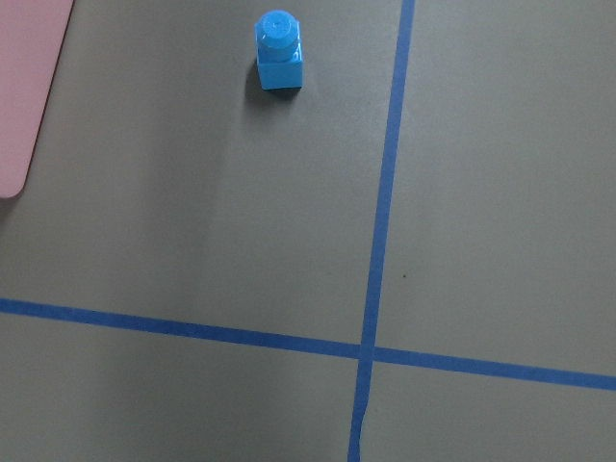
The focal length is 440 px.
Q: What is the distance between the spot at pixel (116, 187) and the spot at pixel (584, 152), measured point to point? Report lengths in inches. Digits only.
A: 14
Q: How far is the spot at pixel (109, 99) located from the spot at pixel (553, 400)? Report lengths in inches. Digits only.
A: 15
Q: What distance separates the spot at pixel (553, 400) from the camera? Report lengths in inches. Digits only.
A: 12
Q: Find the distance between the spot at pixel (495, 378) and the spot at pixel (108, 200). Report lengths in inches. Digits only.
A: 12
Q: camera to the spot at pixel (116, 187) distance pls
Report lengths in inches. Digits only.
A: 13
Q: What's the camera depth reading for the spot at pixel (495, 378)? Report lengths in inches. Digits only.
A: 12
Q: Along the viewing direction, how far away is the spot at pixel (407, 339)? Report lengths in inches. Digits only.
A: 12
